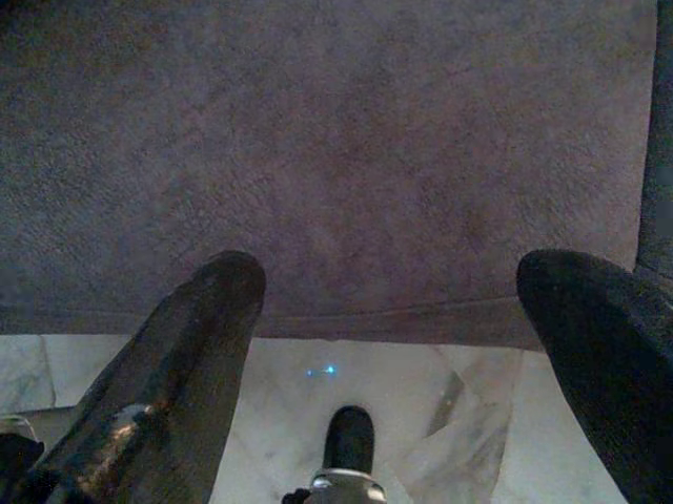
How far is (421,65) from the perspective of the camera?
240 millimetres

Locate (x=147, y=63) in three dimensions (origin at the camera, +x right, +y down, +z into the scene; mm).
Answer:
(-105, -100, 238)

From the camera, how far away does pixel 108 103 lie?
0.240m

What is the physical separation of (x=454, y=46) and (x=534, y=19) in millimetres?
52

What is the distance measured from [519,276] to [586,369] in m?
0.030

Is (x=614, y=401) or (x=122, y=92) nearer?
(x=614, y=401)

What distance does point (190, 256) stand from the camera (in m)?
0.255

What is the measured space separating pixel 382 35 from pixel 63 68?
181mm

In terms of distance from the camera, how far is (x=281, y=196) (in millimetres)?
246

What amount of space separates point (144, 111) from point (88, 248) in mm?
88

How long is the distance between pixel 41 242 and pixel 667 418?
0.296 meters

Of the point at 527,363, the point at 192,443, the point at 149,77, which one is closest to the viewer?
the point at 192,443

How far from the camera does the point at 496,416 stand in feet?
2.124

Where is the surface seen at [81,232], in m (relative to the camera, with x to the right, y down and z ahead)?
(-0.151, -0.006, 0.251)

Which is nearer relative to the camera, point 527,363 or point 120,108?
point 120,108

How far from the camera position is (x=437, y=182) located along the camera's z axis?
247 millimetres

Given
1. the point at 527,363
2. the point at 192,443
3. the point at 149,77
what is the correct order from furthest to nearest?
the point at 527,363, the point at 149,77, the point at 192,443

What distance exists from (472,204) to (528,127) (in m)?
0.055

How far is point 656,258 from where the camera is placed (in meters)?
0.274

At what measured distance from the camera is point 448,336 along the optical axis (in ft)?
0.965

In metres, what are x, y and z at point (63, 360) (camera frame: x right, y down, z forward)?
(-0.440, 0.192, 0.683)

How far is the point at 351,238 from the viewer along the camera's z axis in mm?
255
